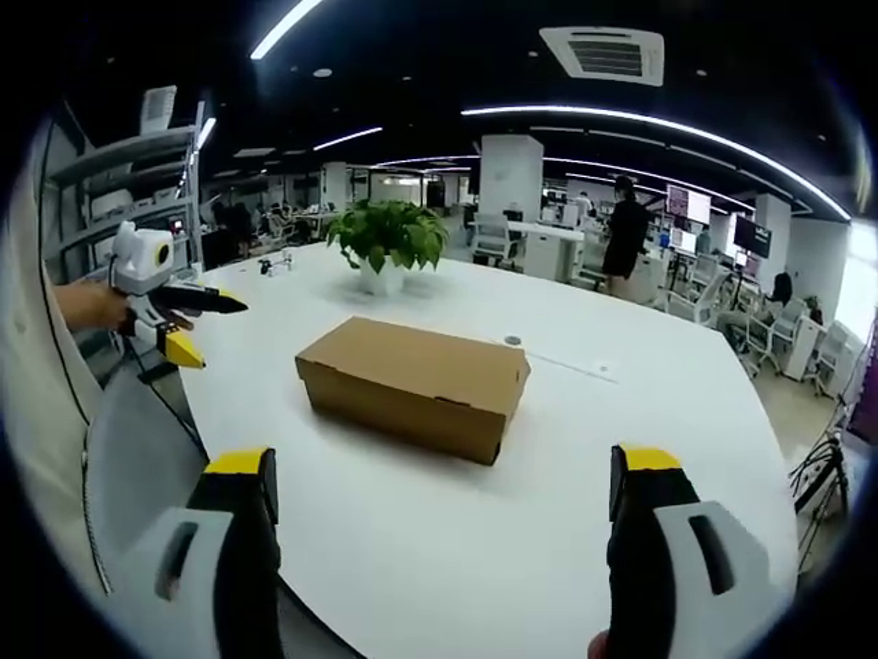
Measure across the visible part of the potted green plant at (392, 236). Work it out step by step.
Real size ≈ 28.7 cm
Endpoints: (355, 268), (427, 208)
Apparent size = √((427 − 355)² + (268 − 208)²) = 94 px
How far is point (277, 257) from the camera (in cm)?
144.5
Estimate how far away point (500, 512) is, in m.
0.262
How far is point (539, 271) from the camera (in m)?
3.135
